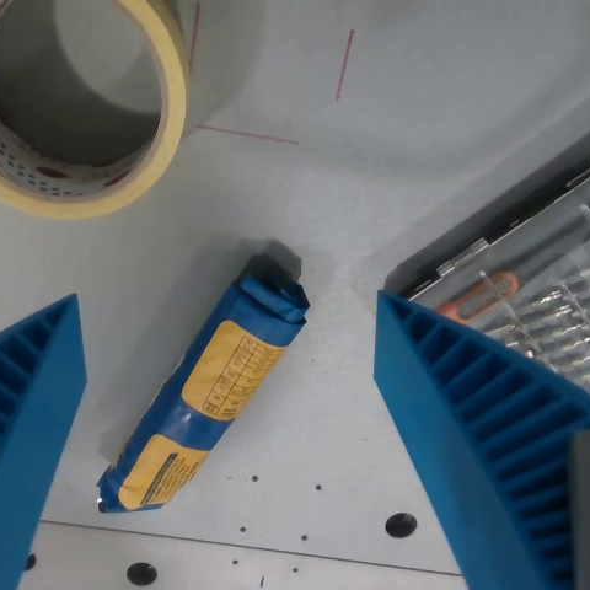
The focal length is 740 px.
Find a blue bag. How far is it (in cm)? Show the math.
Pixel: (208, 389)
Endpoints: (118, 511), (290, 273)
Size in pixels = √((290 - 118)² + (511 - 273)²) = 294 px
True size ≈ 15.0 cm
Depth = focal length × true size / size in pixels = 740 × 15.0 / 294 = 37.8 cm
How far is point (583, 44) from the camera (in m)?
0.312
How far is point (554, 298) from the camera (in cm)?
34.6
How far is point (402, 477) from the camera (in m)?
0.410
